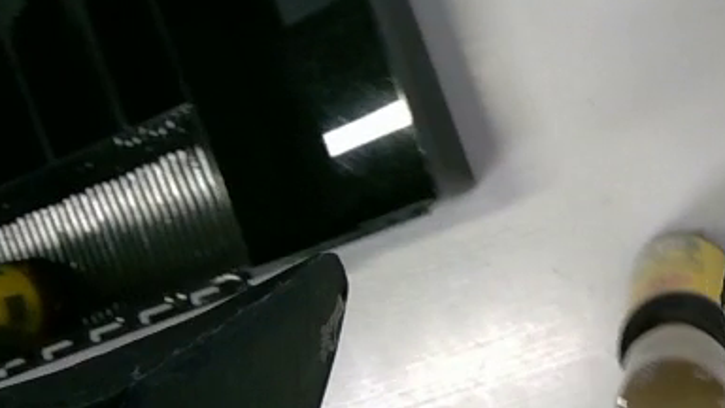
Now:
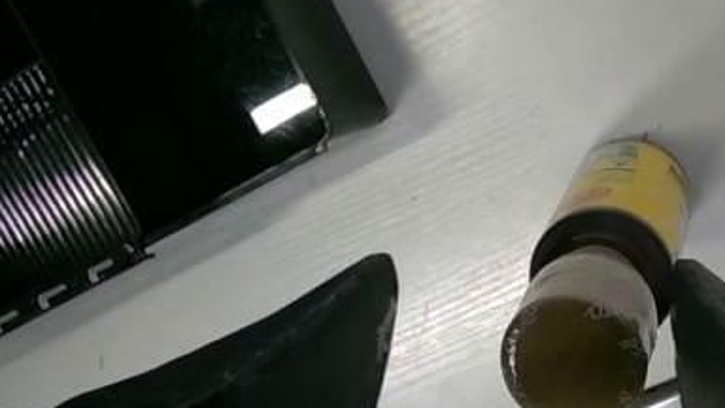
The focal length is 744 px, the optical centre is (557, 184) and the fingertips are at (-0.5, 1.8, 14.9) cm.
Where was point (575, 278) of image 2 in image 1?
[684, 346]
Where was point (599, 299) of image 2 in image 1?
[702, 362]
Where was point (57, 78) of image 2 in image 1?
[200, 119]
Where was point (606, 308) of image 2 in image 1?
[708, 370]
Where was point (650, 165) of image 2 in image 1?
[713, 258]
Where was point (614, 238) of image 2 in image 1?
[695, 318]
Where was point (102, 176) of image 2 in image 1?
[224, 211]
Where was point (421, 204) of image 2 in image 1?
[492, 270]
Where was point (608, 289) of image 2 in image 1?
[712, 358]
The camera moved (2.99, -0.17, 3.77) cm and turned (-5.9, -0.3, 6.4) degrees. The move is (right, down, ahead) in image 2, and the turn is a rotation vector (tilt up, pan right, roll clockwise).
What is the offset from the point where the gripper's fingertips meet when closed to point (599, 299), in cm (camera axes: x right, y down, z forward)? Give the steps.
In image 1: (702, 362)
Lens distortion: small
Without the rotation = (702, 362) rotated by (5.9, 0.3, -6.4) degrees = (718, 266)
Disparity in x = 718 - 599 = 119 px
Pixels from centre = 718 - 557 = 161 px
Depth = (focal length * move right - pixels from centre * move ahead) / disparity = (744 * 2.99 - 161 * 3.77) / 119 = (2224.56 - 606.97) / 119 = 1617.59 / 119 = 13.6 cm
Right of the camera = (x - centre x) * depth / focal length = (599 - 557) * 13.6 / 744 = 0.8 cm
Down from the camera = (y - centre y) * depth / focal length = (299 - 184) * 13.6 / 744 = 2.1 cm
Offset = (right, down, depth) - fingertips = (0.8, 2.1, 13.6) - (-0.5, 1.8, 14.9) = (1.3, 0.3, -1.3) cm
If I closed now, would that point be between the fingertips? yes
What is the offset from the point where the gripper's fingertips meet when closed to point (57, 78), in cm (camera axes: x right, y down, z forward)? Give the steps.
In image 1: (200, 119)
Lens distortion: small
Without the rotation = (200, 119) rotated by (5.9, 0.3, -6.4) degrees = (191, 82)
Disparity in x = 191 - 57 = 134 px
Pixels from centre = 191 - 557 = -366 px
Depth = (focal length * move right - pixels from centre * move ahead) / disparity = (744 * 2.99 - (-366) * 3.77) / 134 = (2224.56 - (-1379.82)) / 134 = 3604.38 / 134 = 26.9 cm
Right of the camera ~ -18.3 cm
Down from the camera ~ -3.9 cm
Offset = (right, down, depth) - fingertips = (-18.3, -3.9, 26.9) - (-0.5, 1.8, 14.9) = (-17.8, -5.7, 12.0) cm
If I closed now, would that point be between the fingertips? no
